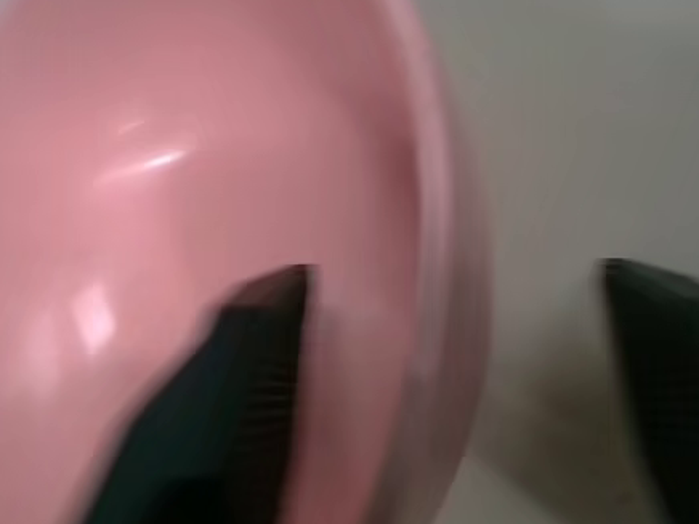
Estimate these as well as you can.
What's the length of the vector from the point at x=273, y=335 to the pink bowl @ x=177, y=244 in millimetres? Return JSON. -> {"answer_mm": 93}
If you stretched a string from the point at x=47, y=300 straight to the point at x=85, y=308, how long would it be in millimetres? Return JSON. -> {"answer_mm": 10}
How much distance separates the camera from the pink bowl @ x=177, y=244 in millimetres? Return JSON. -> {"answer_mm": 165}
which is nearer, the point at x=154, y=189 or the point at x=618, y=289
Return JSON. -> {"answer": "point at x=618, y=289"}
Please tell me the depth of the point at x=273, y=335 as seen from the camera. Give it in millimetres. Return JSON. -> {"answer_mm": 79}
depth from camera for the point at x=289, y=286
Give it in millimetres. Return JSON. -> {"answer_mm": 89}
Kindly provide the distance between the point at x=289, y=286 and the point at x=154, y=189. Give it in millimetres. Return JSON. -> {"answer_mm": 92}
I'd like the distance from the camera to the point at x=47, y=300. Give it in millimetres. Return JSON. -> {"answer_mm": 172}
